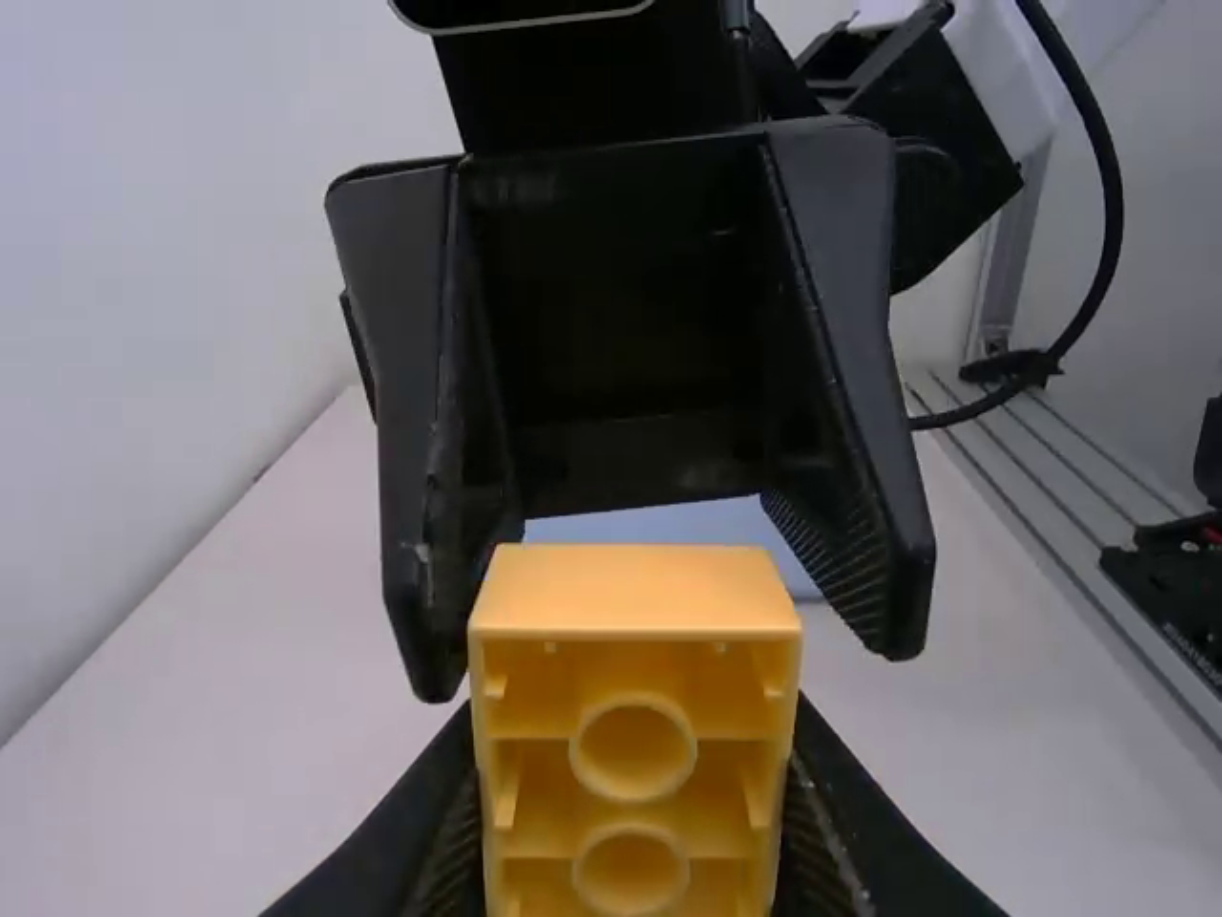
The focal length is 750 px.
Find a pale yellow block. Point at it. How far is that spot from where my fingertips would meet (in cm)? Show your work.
Where the fingertips would meet: at (631, 736), depth ≈ 9.5 cm
Pale yellow block: at (634, 667), depth ≈ 7.4 cm
Forward = object depth - fingertip depth = 7.4 - 9.5 = -2.1 cm
Right of the fingertips ≈ 0.0 cm
Down from the fingertips ≈ -1.4 cm
Total distance = √(forward² + right² + down²) = √((-2.1)² + 0.0² + (-1.4)²) = 2.5 cm
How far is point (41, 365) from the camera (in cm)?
48.6
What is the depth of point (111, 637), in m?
0.51
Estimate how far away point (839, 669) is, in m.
0.47
